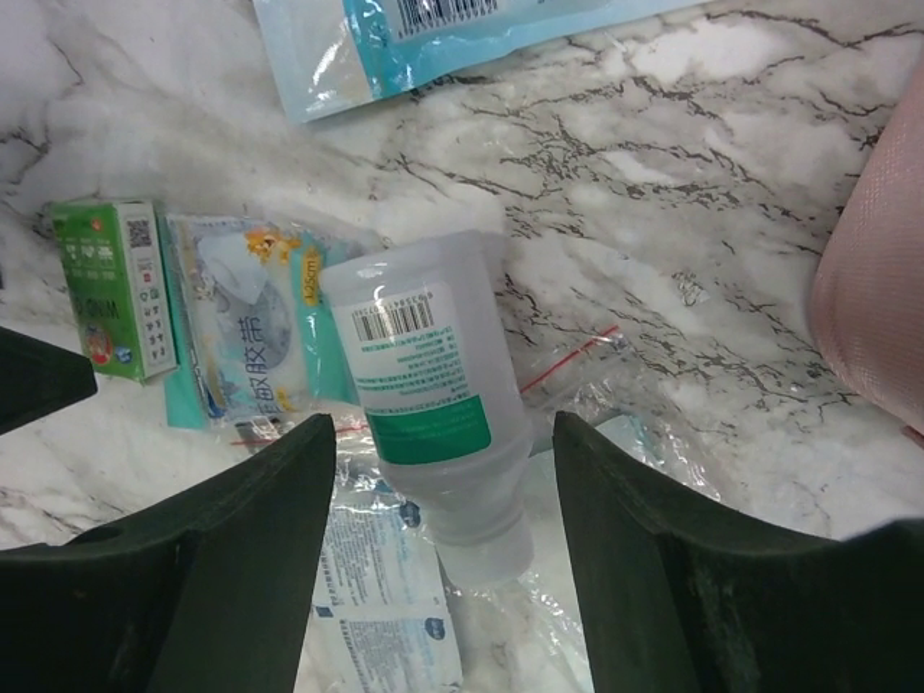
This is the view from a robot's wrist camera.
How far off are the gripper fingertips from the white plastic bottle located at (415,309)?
about 3.2 cm

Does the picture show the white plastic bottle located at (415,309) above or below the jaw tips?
above

